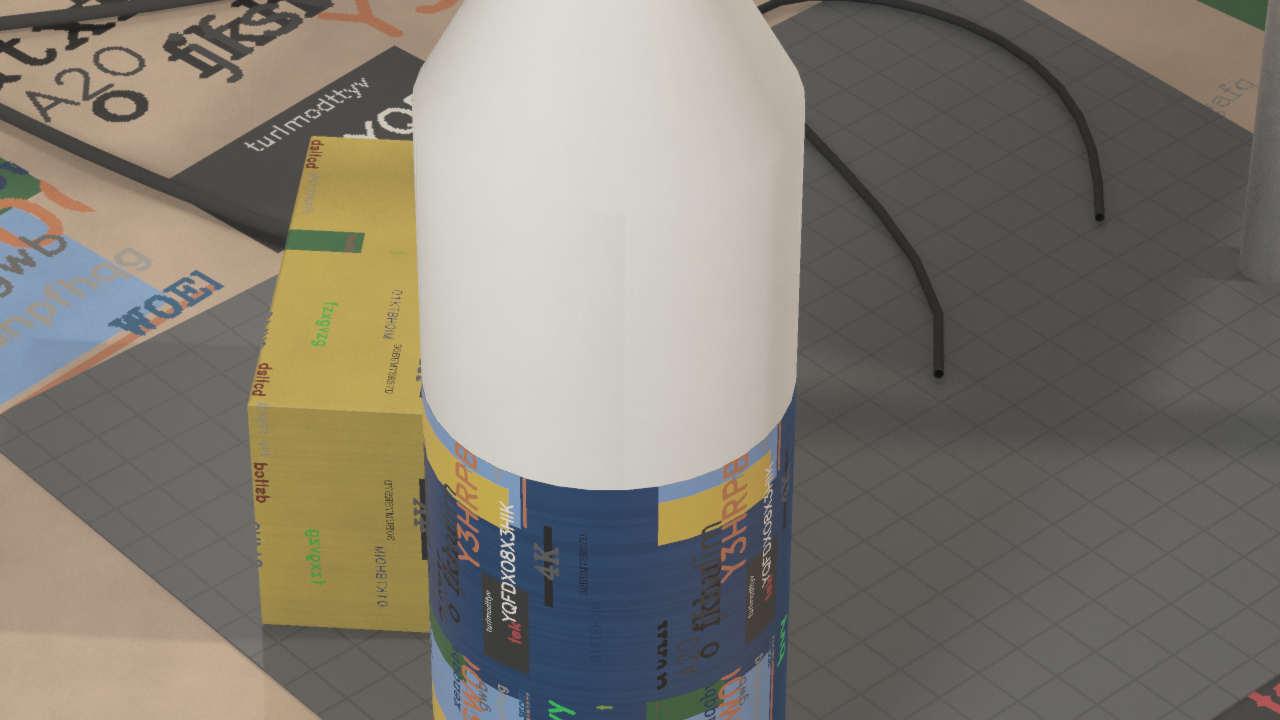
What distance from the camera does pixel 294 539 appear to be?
3.761 ft

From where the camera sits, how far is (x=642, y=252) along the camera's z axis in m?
0.930

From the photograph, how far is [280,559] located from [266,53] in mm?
281

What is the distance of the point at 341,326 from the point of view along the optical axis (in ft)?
3.754

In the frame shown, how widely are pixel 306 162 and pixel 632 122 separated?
0.299 meters

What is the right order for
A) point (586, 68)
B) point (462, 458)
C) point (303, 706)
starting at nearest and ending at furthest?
point (586, 68)
point (462, 458)
point (303, 706)

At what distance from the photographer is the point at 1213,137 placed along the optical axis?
135.0cm

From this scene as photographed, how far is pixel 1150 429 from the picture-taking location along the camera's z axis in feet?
4.051

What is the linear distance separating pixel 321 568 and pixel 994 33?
35.1cm

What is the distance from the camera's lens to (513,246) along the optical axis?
0.935 meters

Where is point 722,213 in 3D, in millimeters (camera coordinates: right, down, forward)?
(18, -32, 932)

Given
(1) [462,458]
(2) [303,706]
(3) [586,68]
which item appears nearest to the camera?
(3) [586,68]

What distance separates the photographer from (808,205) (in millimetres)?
1320

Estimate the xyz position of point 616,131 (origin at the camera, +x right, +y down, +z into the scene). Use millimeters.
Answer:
(-5, -49, 920)

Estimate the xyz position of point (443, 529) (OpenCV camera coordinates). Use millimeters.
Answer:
(-46, 40, 1009)

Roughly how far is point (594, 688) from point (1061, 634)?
0.658ft

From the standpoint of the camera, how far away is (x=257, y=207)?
1.320 metres

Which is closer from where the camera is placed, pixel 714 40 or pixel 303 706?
pixel 714 40

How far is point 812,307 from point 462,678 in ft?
0.926

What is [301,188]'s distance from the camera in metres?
1.194

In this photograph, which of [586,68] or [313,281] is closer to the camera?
[586,68]

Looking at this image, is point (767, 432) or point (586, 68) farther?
point (767, 432)

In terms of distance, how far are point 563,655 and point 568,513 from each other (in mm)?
44
